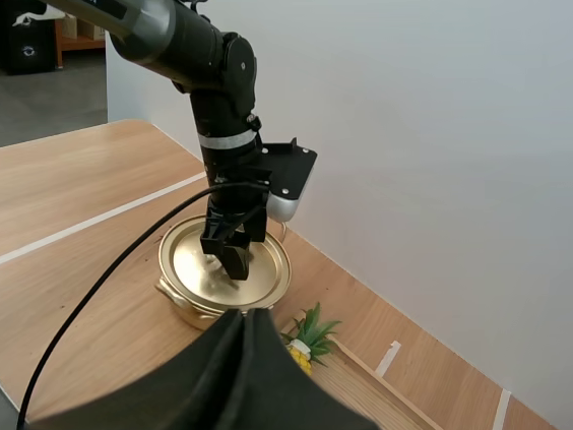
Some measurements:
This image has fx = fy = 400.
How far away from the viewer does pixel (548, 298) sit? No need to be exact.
19 inches.
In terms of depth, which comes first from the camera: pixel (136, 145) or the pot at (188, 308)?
The pot at (188, 308).
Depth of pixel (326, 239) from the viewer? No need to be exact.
26 inches.
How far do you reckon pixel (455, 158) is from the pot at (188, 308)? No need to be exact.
14 inches.
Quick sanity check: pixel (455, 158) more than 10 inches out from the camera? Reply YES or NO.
YES.
